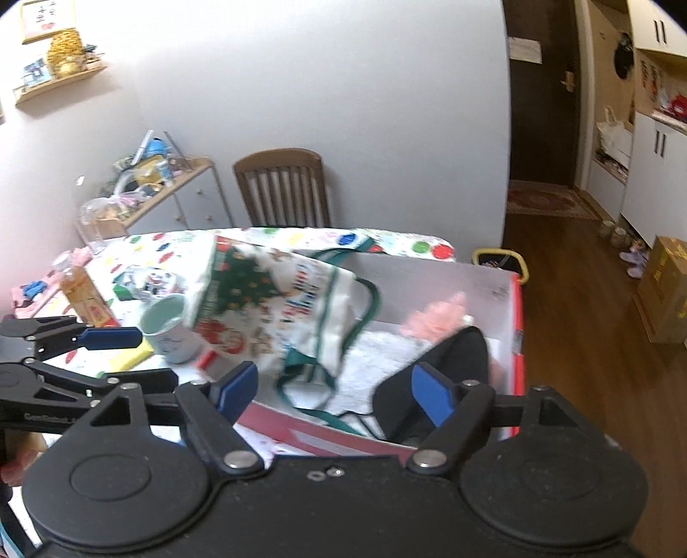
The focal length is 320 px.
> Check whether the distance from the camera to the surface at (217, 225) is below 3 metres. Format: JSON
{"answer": true}
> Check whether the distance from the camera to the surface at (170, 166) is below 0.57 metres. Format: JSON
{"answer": false}
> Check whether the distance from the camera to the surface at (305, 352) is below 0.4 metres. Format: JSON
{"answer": true}
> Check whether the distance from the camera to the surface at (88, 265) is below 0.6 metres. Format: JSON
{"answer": false}
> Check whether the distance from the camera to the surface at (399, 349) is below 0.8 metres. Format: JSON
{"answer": true}
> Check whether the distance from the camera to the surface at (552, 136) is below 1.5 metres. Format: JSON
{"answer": false}
